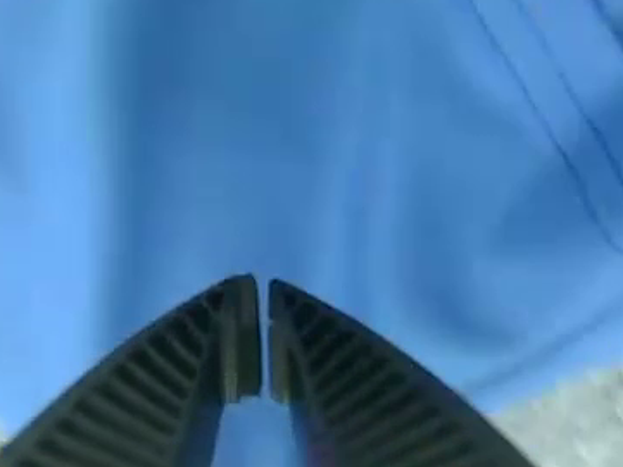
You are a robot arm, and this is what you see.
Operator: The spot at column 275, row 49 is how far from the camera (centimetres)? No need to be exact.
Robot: Estimated at 17 cm.
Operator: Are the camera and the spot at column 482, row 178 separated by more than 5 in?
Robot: yes
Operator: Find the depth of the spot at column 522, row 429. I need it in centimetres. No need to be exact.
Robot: 21 cm from the camera.
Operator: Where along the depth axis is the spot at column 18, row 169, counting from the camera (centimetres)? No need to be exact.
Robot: Maybe 18 cm.
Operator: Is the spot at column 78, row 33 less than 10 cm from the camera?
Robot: no
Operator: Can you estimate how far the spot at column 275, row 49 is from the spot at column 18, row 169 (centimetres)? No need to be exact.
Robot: The distance is about 7 cm.
